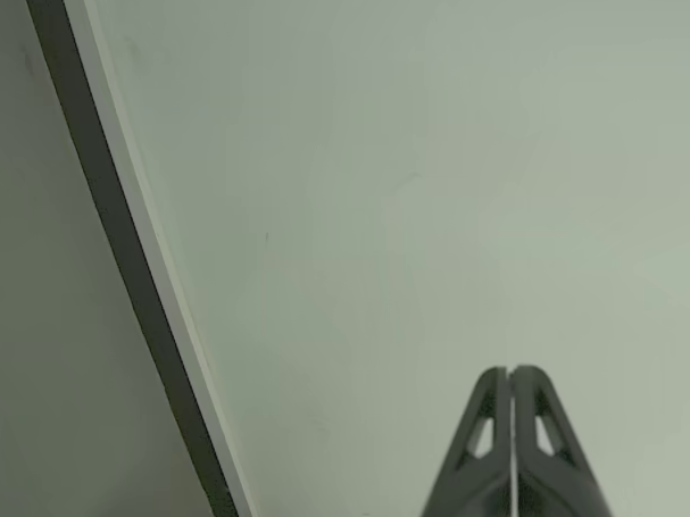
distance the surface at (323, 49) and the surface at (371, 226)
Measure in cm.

18.8 cm.

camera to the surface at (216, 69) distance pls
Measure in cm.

64.8 cm.

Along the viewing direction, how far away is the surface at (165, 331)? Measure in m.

0.809 m.

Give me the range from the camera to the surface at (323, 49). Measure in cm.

60.8 cm.

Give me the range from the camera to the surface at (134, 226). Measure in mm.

744 mm.

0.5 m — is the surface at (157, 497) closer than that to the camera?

No.

